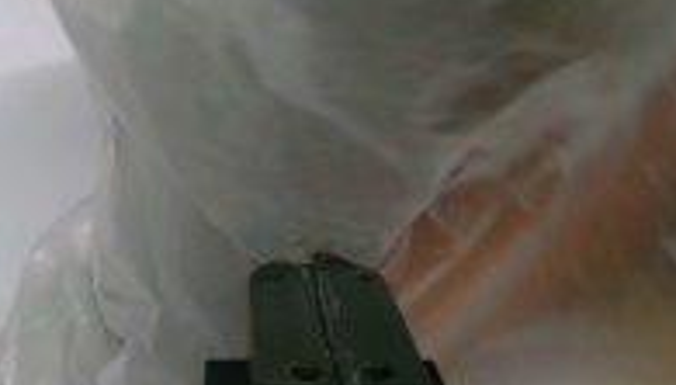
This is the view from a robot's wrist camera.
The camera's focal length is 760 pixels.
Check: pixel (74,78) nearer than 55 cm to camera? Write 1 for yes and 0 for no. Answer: 1
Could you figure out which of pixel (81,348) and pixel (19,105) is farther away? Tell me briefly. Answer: From the camera's viewpoint, the farther of pixel (81,348) and pixel (19,105) is pixel (19,105).
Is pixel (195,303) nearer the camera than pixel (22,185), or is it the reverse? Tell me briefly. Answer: Looking at pixel (195,303) and pixel (22,185), the camera sits closer to pixel (195,303).
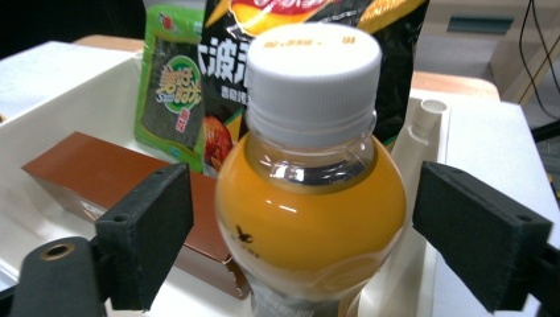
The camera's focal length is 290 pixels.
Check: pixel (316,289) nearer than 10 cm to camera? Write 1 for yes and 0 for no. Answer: 1
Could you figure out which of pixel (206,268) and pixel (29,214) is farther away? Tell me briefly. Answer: From the camera's viewpoint, the farther of pixel (206,268) and pixel (29,214) is pixel (29,214).
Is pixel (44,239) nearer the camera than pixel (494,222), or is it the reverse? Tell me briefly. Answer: Looking at pixel (44,239) and pixel (494,222), the camera sits closer to pixel (494,222).
